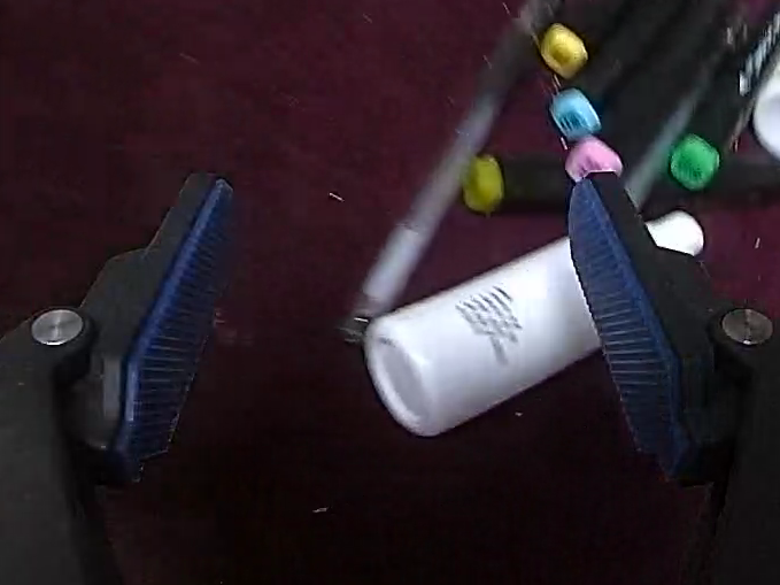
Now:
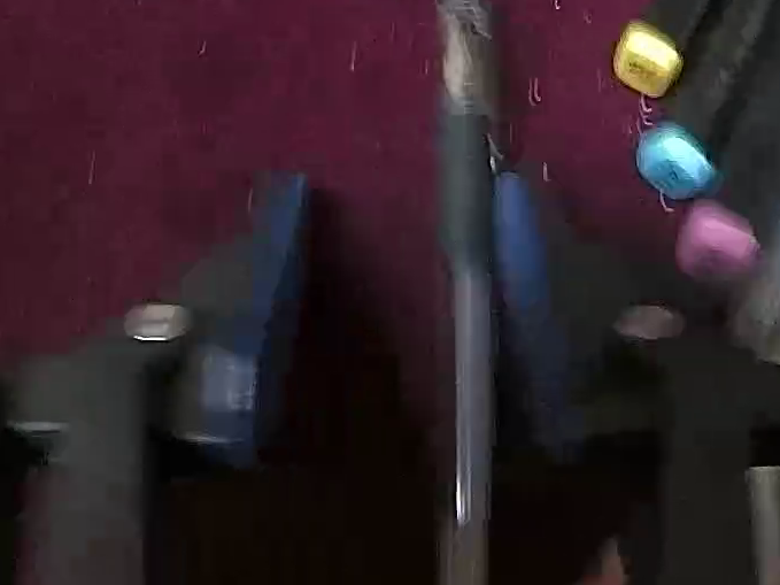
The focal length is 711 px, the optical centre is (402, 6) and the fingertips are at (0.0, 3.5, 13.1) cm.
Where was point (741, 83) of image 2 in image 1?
[627, 72]
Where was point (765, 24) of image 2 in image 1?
[652, 40]
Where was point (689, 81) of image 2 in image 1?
[592, 67]
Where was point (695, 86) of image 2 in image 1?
[595, 71]
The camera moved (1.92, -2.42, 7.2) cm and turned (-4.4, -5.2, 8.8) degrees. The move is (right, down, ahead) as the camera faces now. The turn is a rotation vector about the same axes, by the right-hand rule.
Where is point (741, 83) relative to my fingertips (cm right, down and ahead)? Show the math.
Match in image 1: (627, 72)
Lens distortion: noticeable, but triangulation still works here
Corrected for the turn = (627, 72) rotated by (4.4, 5.2, -8.8) degrees = (703, -23)
Parallax in y = -23 - 83 = -106 px
Pixels from centre = -23 - 6 = -29 px
Depth = (focal length * move down - pixels from centre * move ahead) / parallax = (711 * (-2.42) - (-29) * 7.2) / (-106) = (-1720.62 - (-208.8)) / (-106) = -1511.82 / (-106) = 14.3 cm
Right of the camera ≈ 7.5 cm
Down from the camera ≈ 1.7 cm
From the fingertips = (right, down, depth) - fingertips = (7.5, 1.7, 14.3) - (0.0, 3.5, 13.1) = (7.5, -1.8, 1.2) cm
Between the fingers? no
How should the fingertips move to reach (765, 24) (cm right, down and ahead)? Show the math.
Match in image 1: (652, 40)
Lens distortion: noticeable, but triangulation still works here
Corrected for the turn = (652, 40) rotated by (4.4, 5.2, -8.8) degrees = (725, -59)
Parallax in y = -59 - 24 = -83 px
Pixels from centre = -59 - 6 = -65 px
Depth = (focal length * move down - pixels from centre * move ahead) / parallax = (711 * (-2.42) - (-65) * 7.2) / (-83) = (-1720.62 - (-468)) / (-83) = -1252.62 / (-83) = 15.1 cm
Right of the camera ≈ 8.5 cm
Down from the camera ≈ 0.4 cm
From the fingertips = (right, down, depth) - fingertips = (8.5, 0.4, 15.1) - (0.0, 3.5, 13.1) = (8.5, -3.1, 2.0) cm
Between the fingers? no
